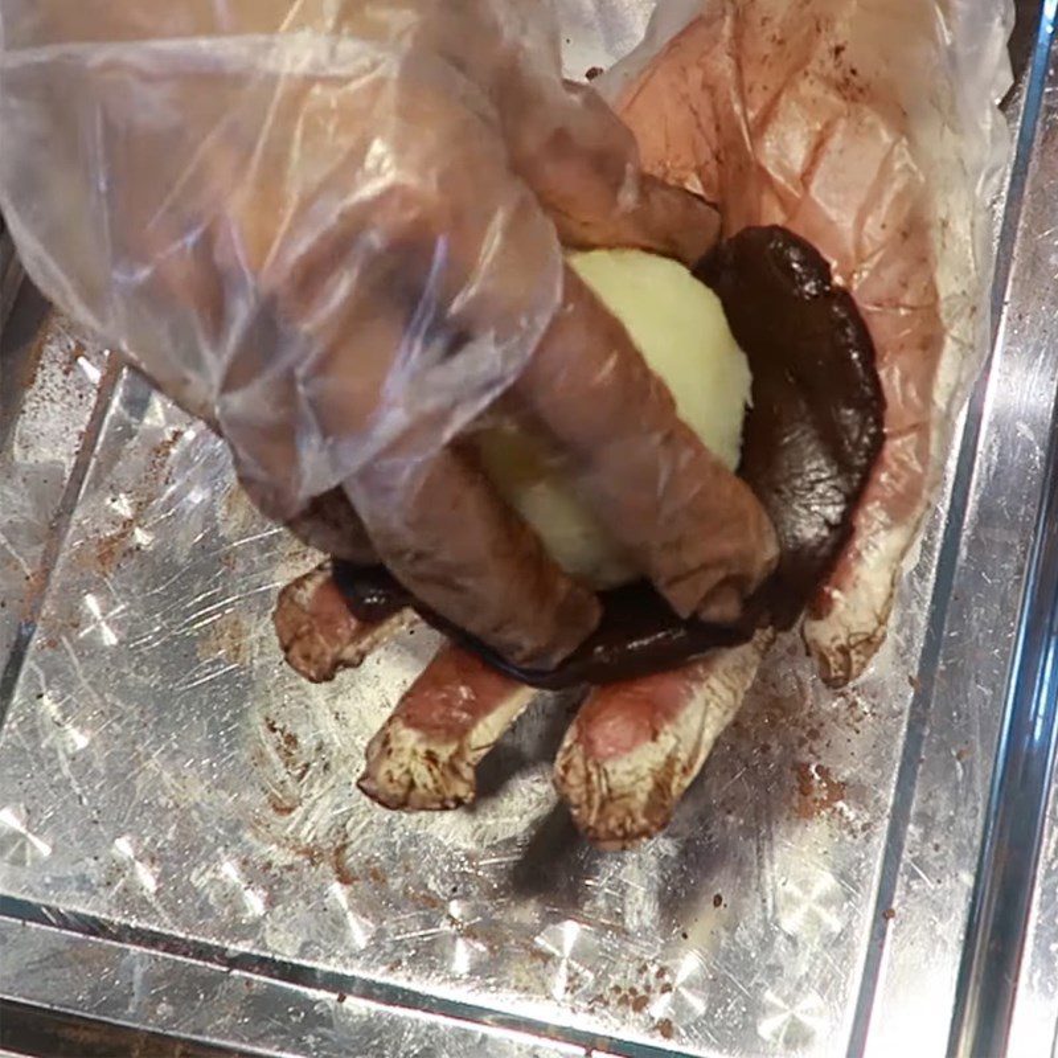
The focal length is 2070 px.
How wide is the round dough ball where the fingers would close on it? A rough figure will do. Write numbers in words.

five centimetres

Need depth of the dark chocolate dough from the camera. A rough figure will do. Write numbers in words.

thirty-three centimetres

what's the real distance the dark chocolate dough at [779, 462] to the round dough ball at [675, 359]
A rough figure will do. Write numbers in words.

three centimetres

